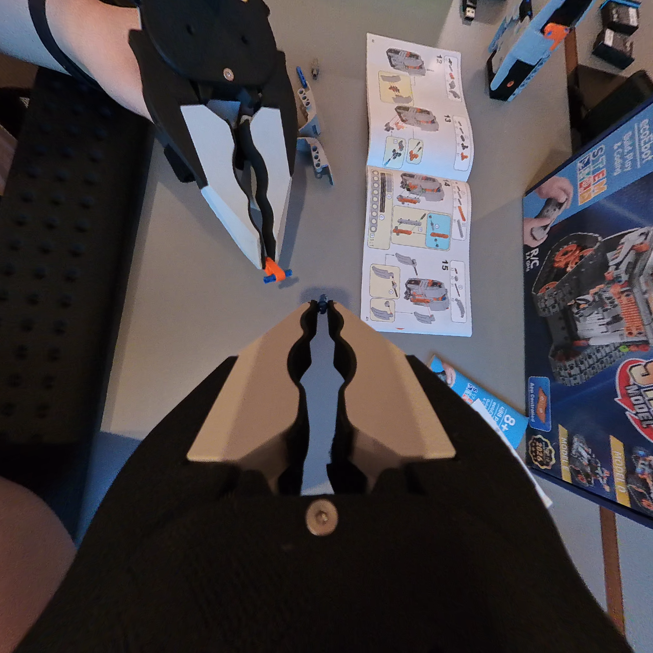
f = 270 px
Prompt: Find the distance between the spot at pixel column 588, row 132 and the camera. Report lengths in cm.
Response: About 37.4 cm from the camera.

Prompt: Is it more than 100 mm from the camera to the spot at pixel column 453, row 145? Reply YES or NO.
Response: YES.

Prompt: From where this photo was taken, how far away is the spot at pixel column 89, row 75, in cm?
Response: Maybe 22.1 cm.

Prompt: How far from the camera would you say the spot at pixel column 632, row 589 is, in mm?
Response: 289 mm from the camera.

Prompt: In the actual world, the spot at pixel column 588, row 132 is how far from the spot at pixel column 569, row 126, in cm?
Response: Roughly 3.2 cm.

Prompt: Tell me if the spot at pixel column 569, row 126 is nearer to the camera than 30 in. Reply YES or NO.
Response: YES.

